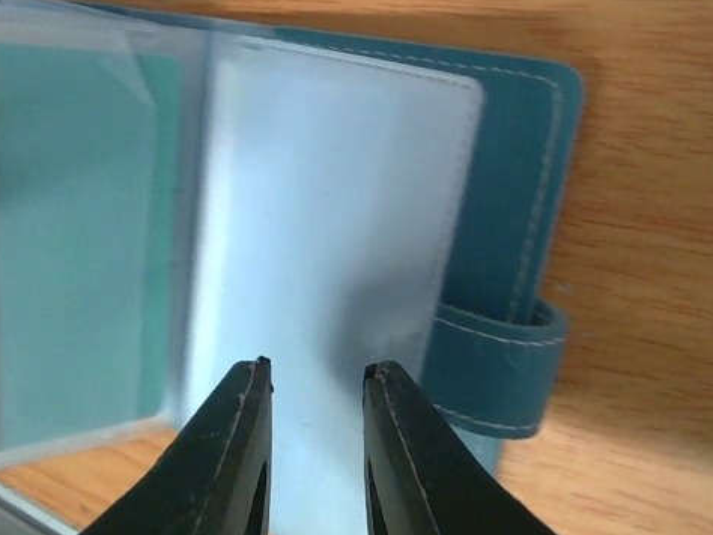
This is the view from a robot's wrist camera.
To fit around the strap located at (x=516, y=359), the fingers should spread 2.1 cm.
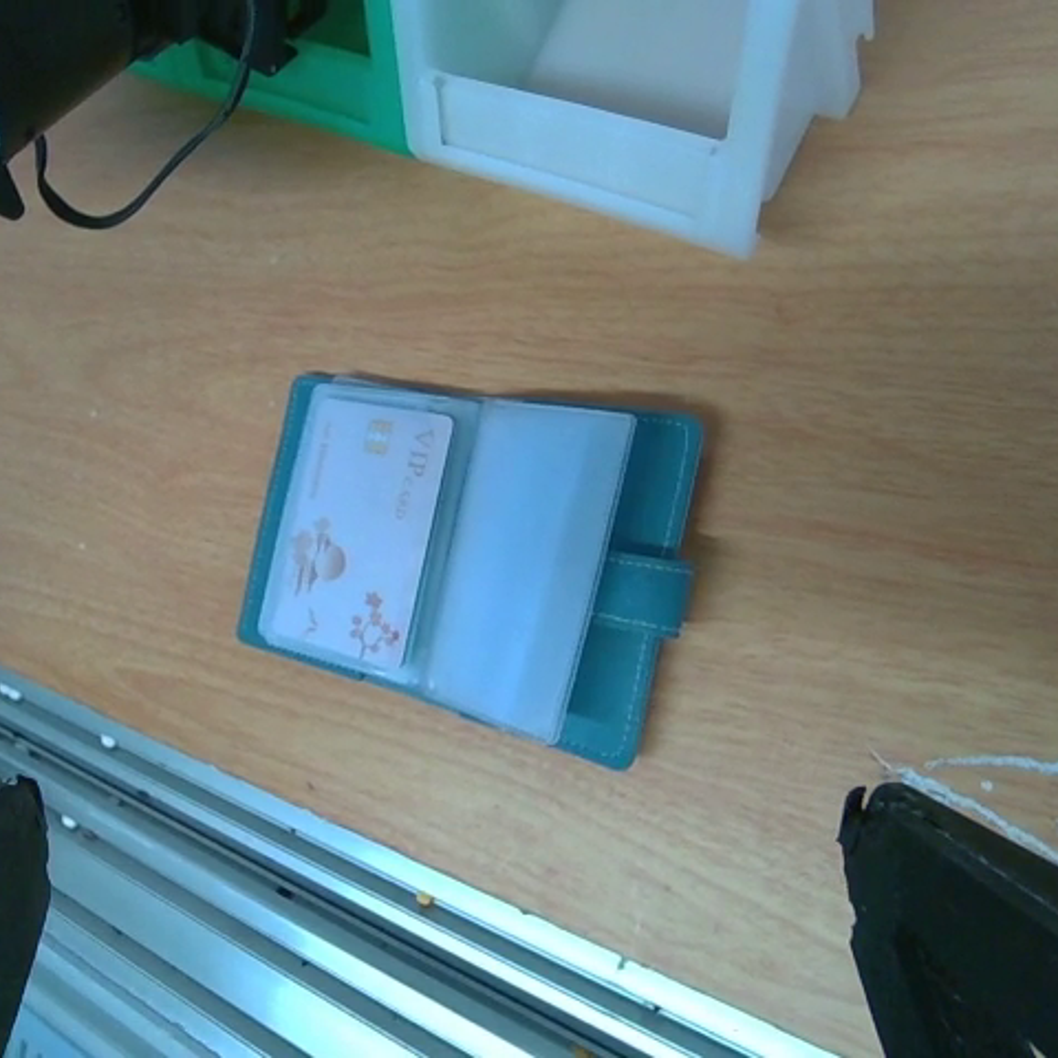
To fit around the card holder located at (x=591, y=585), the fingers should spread 9.7 cm.
